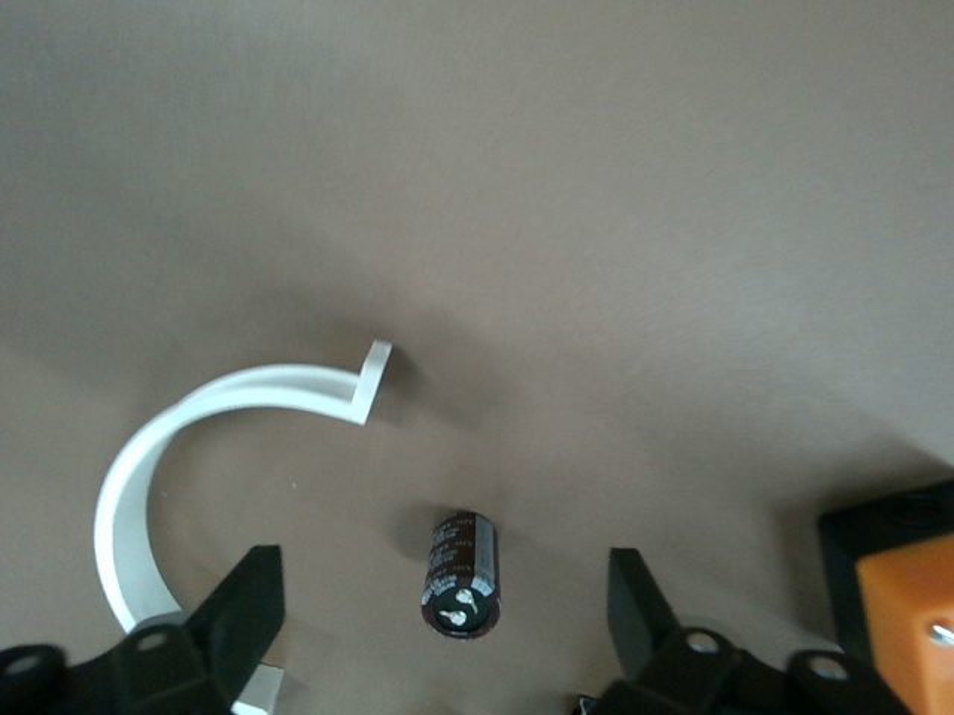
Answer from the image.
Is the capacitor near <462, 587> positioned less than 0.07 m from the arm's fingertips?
Yes
